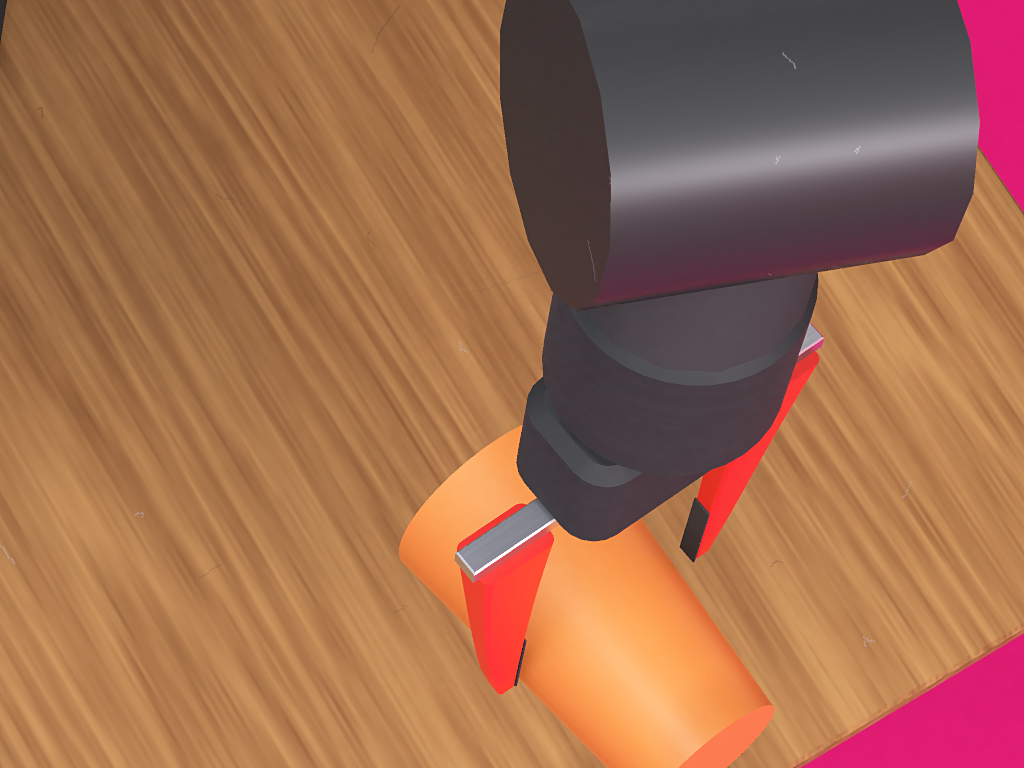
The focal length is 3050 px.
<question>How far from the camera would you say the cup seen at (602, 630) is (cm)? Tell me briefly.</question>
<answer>About 92.3 centimeters.</answer>
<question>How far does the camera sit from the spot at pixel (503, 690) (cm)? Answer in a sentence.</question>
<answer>The depth is 93.0 centimeters.</answer>
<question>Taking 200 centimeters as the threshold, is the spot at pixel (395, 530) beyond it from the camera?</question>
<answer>No.</answer>
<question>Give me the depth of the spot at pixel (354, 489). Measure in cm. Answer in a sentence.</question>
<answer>Its depth is about 110.0 centimeters.</answer>
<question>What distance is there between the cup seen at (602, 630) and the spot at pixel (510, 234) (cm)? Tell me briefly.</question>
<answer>Estimated: 26.1 centimeters.</answer>
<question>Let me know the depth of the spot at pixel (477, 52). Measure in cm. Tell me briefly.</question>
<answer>About 117.2 centimeters from the camera.</answer>
